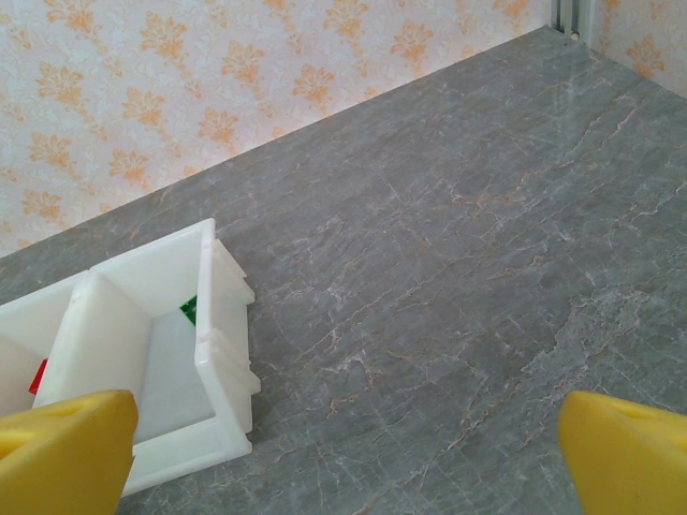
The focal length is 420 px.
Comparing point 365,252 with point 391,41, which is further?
point 391,41

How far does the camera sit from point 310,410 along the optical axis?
0.967ft

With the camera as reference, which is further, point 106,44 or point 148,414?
point 106,44

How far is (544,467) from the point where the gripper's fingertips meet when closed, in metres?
0.190

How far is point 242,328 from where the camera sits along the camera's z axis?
0.348 metres

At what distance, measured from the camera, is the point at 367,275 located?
36.0cm

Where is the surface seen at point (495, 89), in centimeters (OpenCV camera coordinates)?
(17.1, -19.0, 48.2)

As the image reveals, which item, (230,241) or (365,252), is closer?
(365,252)

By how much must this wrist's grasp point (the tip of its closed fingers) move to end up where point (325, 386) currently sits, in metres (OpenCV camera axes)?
(-0.016, 0.061, 0.210)

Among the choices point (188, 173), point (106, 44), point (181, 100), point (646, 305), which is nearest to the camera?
point (646, 305)

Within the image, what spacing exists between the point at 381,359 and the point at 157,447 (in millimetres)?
158

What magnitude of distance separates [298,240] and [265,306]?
0.078 metres

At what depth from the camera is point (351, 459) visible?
10.38 inches

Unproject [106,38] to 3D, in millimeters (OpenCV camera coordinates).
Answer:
(-282, -253, 486)

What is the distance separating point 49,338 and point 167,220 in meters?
0.193

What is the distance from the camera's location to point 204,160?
59.7cm

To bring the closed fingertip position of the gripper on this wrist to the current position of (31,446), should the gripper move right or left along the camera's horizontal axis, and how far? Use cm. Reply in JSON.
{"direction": "left", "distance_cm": 5.0}

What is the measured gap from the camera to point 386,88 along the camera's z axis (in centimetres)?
57.8

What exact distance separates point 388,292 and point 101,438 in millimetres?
273

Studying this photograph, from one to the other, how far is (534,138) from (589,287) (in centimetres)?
17.9

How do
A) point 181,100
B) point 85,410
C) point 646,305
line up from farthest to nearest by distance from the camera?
1. point 181,100
2. point 646,305
3. point 85,410

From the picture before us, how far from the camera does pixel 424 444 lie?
0.839 ft

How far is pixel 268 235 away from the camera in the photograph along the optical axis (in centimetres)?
43.9

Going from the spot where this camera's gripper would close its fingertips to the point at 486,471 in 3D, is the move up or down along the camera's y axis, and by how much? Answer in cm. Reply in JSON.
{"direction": "down", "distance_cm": 8.8}

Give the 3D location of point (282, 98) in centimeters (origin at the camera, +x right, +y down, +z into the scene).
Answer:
(-8.9, -21.2, 57.0)

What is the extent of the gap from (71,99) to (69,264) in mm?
209

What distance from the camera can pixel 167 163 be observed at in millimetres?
598
